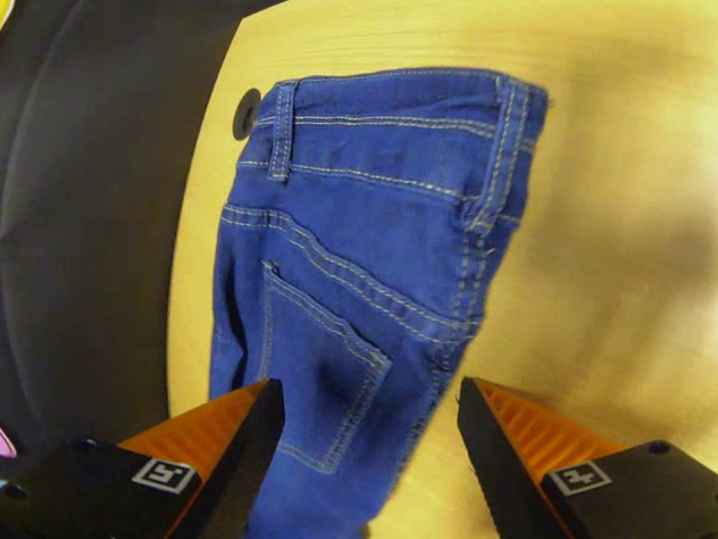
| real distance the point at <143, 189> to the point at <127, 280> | 10.3cm |
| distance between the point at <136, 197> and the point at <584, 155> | 32.5cm |
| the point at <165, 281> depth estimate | 34.1cm |
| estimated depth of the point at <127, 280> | 30.3cm |
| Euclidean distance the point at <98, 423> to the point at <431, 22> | 54.2cm |
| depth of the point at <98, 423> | 32.7cm |
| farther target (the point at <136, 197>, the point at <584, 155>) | The point at <136, 197> |
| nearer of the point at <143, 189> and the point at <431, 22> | The point at <431, 22> |
